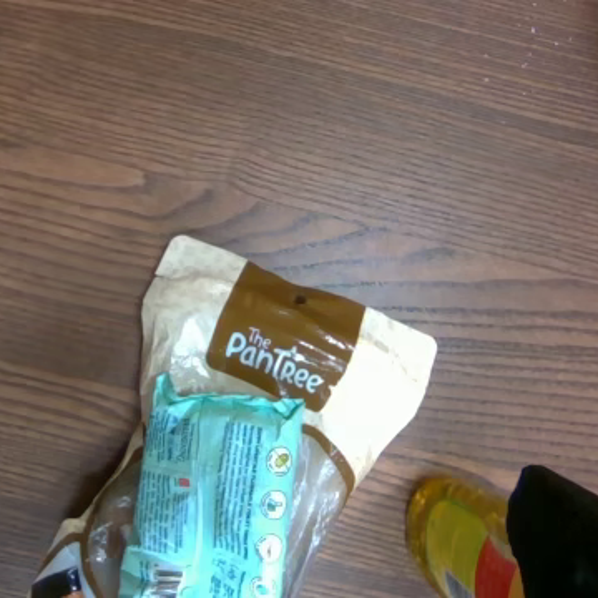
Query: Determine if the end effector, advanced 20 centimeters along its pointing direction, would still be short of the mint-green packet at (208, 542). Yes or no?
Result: No
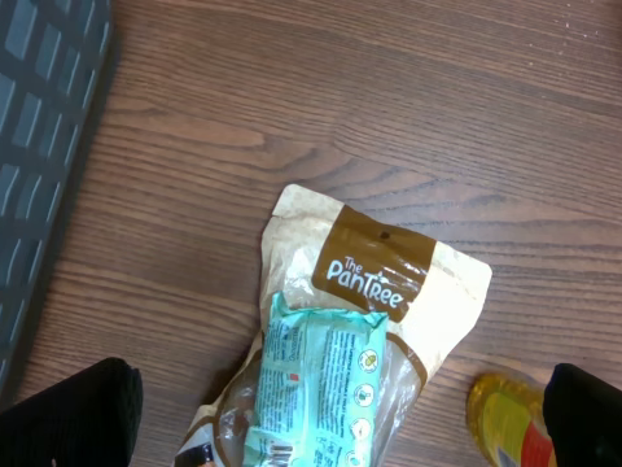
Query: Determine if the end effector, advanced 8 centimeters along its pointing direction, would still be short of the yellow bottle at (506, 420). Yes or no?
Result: Yes
